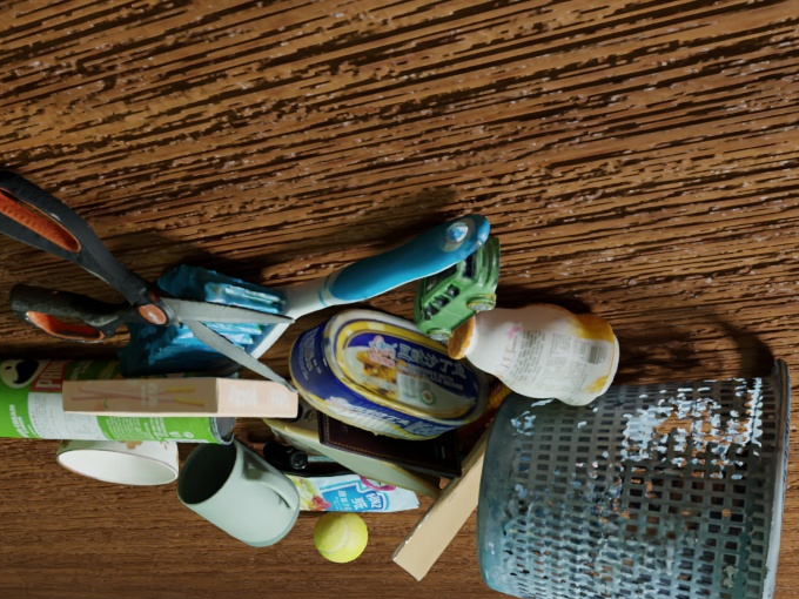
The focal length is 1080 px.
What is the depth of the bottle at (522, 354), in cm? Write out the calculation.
Edge pixels: (454, 329), (616, 369)
True size: about 11.1 cm
Size in pixels = sqrt((616 - 454)^2 + (369 - 329)^2) = 167 px
Depth = focal length * true size / size in pixels = 1080 * 11.1 / 167 = 71.8 cm
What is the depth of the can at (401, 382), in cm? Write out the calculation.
Edge pixels: (293, 344), (485, 408)
True size: about 14.6 cm
Size in pixels = sqrt((485 - 293)^2 + (408 - 344)^2) = 202 px
Depth = focal length * true size / size in pixels = 1080 * 14.6 / 202 = 78.1 cm
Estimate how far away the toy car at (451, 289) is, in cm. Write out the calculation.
Edge pixels: (414, 322), (499, 267)
True size: about 6.3 cm
Size in pixels = sqrt((499 - 414)^2 + (322 - 267)^2) = 101 px
Depth = focal length * true size / size in pixels = 1080 * 6.3 / 101 = 67.4 cm
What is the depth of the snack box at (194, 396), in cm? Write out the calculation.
Edge pixels: (62, 396), (298, 396)
True size: about 17.0 cm
Size in pixels = 298 - 62 = 236 px
Depth = focal length * true size / size in pixels = 1080 * 17.0 / 236 = 77.8 cm
